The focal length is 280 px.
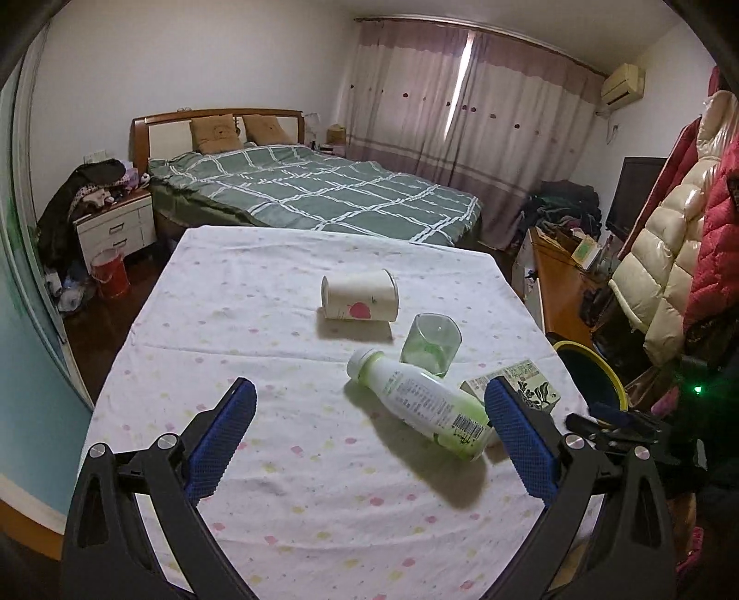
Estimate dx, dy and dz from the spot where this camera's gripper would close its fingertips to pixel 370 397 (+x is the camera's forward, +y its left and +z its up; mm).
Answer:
(147, -4, -59)

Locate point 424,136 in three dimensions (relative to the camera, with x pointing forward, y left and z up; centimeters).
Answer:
(276.6, -65.5, 190.1)

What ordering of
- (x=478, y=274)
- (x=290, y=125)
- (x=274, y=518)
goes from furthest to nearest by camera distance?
(x=290, y=125), (x=478, y=274), (x=274, y=518)

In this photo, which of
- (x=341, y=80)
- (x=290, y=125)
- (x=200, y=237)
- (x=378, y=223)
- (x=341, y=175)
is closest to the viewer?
(x=200, y=237)

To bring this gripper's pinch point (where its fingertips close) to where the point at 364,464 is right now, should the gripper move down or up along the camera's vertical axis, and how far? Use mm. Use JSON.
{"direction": "down", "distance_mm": 103}

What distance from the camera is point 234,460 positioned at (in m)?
0.19

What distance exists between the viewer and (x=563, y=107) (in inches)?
74.16

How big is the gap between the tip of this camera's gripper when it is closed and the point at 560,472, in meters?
0.09

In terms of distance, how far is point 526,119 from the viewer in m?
2.16

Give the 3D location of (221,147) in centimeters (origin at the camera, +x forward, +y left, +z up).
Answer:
(177.5, 113.5, 122.9)

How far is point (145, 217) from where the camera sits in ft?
4.57

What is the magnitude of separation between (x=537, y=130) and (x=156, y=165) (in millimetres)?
3489

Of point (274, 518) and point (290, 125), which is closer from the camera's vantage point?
point (274, 518)

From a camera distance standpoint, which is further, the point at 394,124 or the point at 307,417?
the point at 394,124

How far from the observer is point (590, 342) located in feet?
2.51

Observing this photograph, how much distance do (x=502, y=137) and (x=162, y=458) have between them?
10.882 feet

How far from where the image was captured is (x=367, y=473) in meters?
0.21

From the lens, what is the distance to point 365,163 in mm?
2322

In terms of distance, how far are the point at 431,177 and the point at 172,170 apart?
2.59 m

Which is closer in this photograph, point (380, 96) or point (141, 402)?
point (141, 402)

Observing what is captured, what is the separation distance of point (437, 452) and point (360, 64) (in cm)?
392.0

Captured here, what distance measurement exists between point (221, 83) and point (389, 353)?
8.831 feet

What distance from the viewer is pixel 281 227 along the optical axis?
1.04 meters

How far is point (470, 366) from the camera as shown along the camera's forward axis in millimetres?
339

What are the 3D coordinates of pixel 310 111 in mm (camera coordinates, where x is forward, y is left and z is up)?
(2744, 663, 2276)

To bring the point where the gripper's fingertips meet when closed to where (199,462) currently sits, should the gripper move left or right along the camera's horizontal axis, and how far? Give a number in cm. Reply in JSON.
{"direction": "left", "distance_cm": 4.7}

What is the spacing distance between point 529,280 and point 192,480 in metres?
1.62
